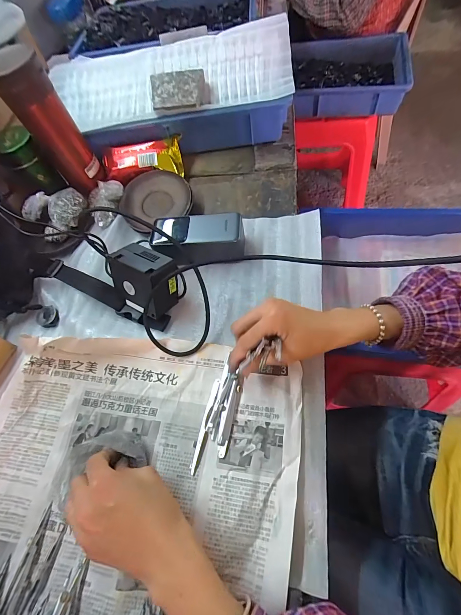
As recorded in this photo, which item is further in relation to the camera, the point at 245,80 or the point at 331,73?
the point at 331,73

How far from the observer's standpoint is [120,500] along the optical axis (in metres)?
0.24

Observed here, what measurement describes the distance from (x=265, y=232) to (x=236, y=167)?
0.15 metres

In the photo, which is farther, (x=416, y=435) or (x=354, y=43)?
(x=354, y=43)

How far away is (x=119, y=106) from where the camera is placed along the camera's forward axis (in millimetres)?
516

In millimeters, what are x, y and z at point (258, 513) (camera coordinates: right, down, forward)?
(26, 196, 284)

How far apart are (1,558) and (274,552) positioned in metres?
0.27

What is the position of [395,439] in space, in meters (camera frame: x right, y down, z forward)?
(0.218, 0.174, 0.397)

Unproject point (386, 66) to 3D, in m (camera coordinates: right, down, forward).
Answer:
(0.433, -0.670, 0.846)

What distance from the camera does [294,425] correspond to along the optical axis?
1.040 ft

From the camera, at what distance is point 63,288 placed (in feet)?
1.45

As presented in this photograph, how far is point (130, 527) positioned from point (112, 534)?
15mm

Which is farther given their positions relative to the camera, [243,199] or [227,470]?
[243,199]

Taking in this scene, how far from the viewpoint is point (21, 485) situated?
12.57 inches

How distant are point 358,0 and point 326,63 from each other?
0.14 metres

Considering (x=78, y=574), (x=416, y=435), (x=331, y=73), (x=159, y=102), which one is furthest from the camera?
(x=331, y=73)

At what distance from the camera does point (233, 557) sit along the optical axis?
0.27m

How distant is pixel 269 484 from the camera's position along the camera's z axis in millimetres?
294

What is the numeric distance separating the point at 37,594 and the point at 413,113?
1.90 meters

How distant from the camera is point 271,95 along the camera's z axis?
1.548 ft

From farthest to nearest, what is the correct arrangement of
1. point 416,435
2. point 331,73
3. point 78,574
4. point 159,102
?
point 331,73 > point 159,102 > point 416,435 > point 78,574

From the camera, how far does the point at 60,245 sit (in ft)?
1.53

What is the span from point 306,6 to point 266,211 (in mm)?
733
